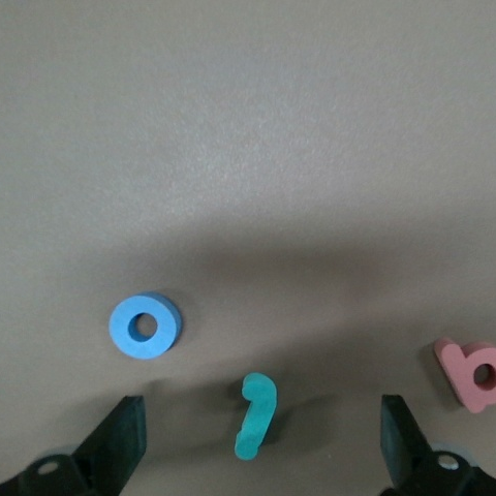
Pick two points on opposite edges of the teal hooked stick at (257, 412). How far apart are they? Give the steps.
True size ≈ 3.4 cm
Edge pixels: (251, 459), (262, 374)
Apparent size = √((262 − 251)² + (459 − 374)²) = 86 px
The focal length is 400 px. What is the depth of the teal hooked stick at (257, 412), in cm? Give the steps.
Distance = focal length × true size ÷ apparent size = 400 × 3.4 ÷ 86 = 15.8 cm
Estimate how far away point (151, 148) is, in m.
0.15
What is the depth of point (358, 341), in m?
0.16
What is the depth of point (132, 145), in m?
0.15
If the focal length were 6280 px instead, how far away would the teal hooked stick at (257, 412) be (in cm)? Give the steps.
Distance = focal length × true size ÷ apparent size = 6280 × 3.4 ÷ 86 = 248.3 cm
